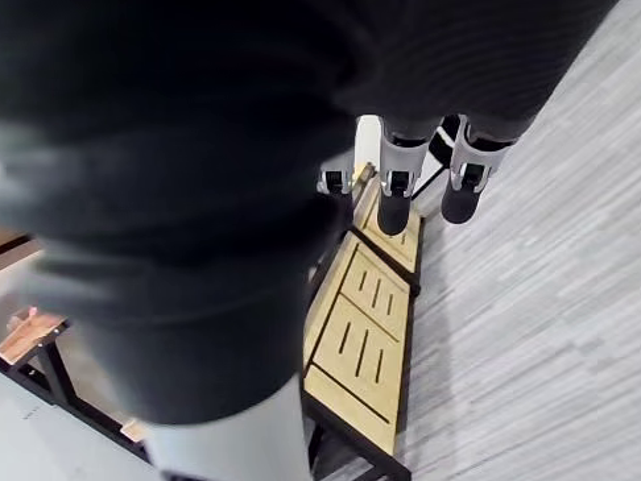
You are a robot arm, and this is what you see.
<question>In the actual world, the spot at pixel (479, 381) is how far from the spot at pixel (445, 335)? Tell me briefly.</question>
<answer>approx 303 millimeters</answer>
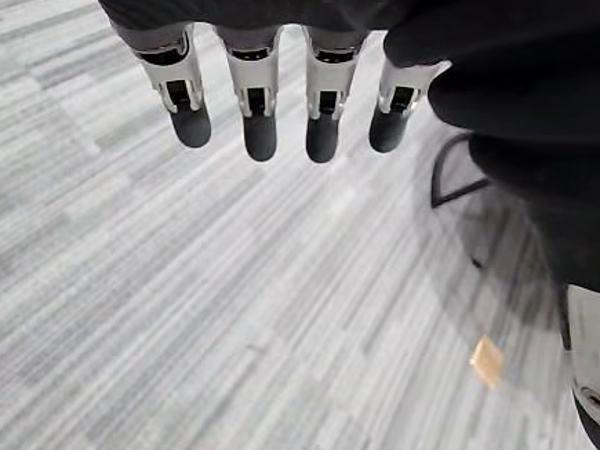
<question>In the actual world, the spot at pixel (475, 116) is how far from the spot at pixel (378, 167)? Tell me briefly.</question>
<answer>approx 952 millimeters</answer>
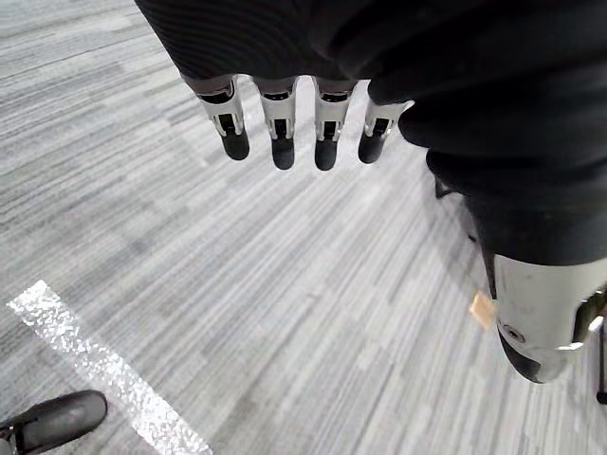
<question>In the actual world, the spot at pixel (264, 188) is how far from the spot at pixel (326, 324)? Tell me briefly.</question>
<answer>approx 381 millimeters</answer>
